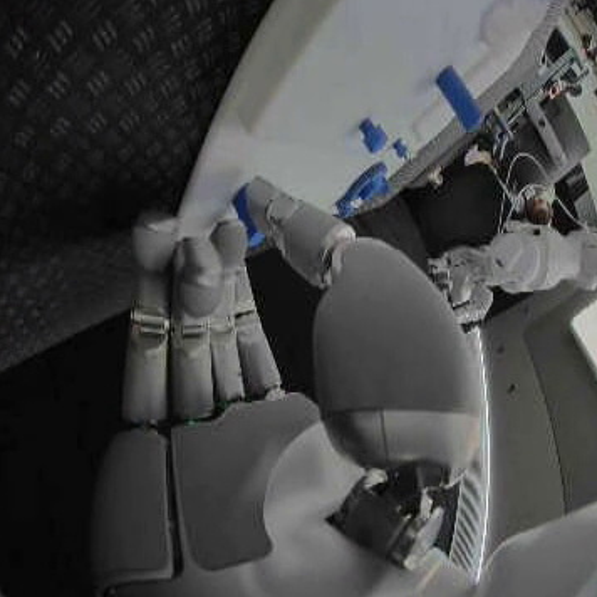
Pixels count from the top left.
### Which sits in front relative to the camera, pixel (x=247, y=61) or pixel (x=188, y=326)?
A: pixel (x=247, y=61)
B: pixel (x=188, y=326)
A

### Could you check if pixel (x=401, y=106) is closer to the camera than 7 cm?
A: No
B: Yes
A

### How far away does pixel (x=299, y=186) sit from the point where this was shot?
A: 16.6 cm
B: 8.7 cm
A

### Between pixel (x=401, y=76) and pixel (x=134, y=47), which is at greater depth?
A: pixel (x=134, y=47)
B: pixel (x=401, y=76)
B

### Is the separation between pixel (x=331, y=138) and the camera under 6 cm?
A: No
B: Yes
A

